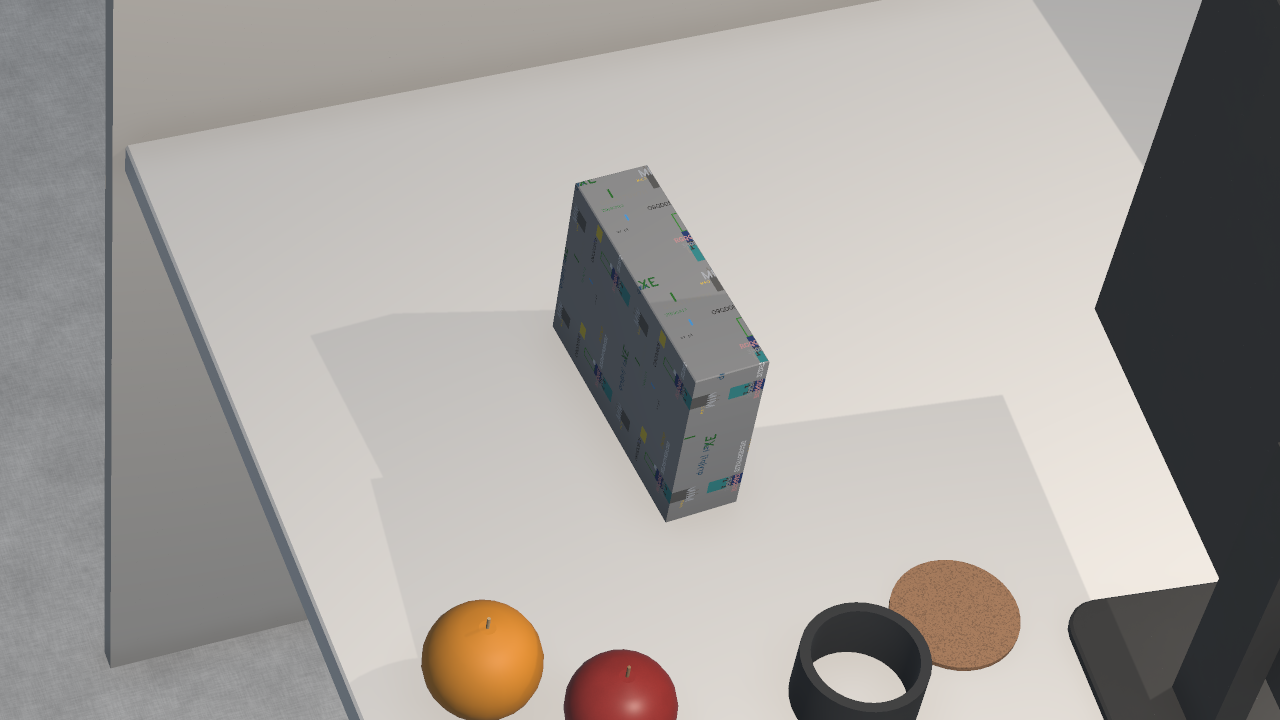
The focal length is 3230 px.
Question: Quick check: how far is the box near (658,343) from the point at (234,694)?
A. 232 centimetres
B. 371 centimetres
C. 91 centimetres
D. 146 centimetres
Answer: C.

Question: Quick check: how far is the coaster near (958,613) from the point at (1074,356)?
A. 57 centimetres
B. 40 centimetres
C. 28 centimetres
D. 81 centimetres
Answer: C.

Question: Quick check: how far is the point at (56,142) from the point at (863,428)?
A. 133 centimetres
B. 645 centimetres
C. 381 centimetres
D. 225 centimetres
Answer: A.

